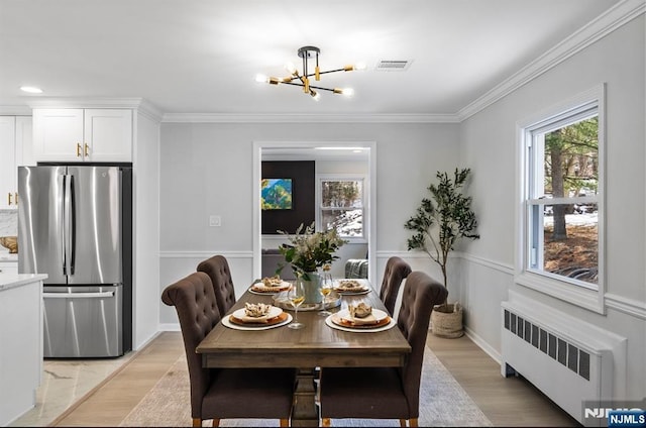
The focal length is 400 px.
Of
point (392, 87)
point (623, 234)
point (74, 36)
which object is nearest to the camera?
point (623, 234)

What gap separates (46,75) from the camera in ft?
10.2

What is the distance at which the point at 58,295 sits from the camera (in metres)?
3.51

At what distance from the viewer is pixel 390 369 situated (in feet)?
6.86

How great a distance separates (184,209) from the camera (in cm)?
440

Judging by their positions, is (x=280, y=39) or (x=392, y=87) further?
(x=392, y=87)

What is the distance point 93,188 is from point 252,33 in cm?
217

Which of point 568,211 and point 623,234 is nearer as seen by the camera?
point 623,234

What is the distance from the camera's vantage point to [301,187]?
7.71m

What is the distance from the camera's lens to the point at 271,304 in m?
2.52

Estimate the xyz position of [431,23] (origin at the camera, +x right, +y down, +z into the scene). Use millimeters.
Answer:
(612, -1073, 2248)

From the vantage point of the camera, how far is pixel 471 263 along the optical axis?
162 inches

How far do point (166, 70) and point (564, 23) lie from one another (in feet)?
8.68

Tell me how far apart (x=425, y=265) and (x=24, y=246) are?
389cm

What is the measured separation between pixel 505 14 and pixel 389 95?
1555 mm

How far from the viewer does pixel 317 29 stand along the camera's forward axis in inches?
91.2

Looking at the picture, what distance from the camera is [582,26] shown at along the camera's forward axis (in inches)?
89.6

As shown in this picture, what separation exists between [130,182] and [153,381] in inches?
70.4

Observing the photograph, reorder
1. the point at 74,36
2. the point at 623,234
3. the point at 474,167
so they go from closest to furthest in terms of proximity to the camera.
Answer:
the point at 623,234 < the point at 74,36 < the point at 474,167

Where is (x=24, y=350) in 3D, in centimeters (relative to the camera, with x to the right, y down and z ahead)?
(-188, 86, 251)

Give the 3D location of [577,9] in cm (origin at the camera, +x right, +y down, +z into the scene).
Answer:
(134, -107, 209)

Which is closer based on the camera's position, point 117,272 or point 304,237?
point 304,237

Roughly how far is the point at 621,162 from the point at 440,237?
2.27 metres
